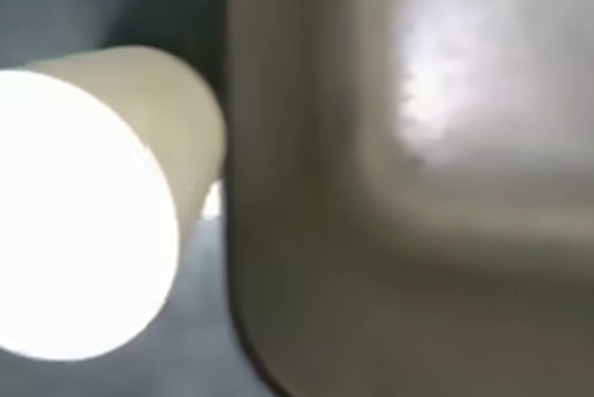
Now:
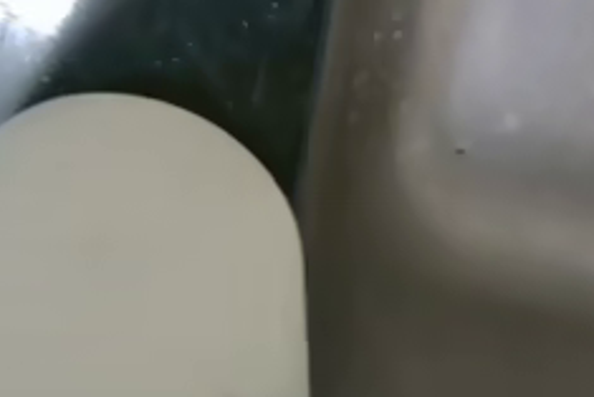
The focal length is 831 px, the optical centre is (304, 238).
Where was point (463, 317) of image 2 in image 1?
[433, 278]
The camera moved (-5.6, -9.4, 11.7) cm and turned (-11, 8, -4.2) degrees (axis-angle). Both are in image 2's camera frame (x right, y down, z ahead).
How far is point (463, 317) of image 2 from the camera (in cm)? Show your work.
In image 1: (433, 278)
Lens distortion: small
Without the rotation = (433, 278) rotated by (11, -8, 4.2) degrees = (319, 123)
Parallax in y = 123 - 317 = -194 px
Pixels from centre = 123 - 238 = -115 px
Depth = (focal length * move down - pixels from centre * move ahead) / parallax = (831 * (-9.4) - (-115) * 11.7) / (-194) = (-7811.4 - (-1345.5)) / (-194) = -6465.9 / (-194) = 33.3 cm
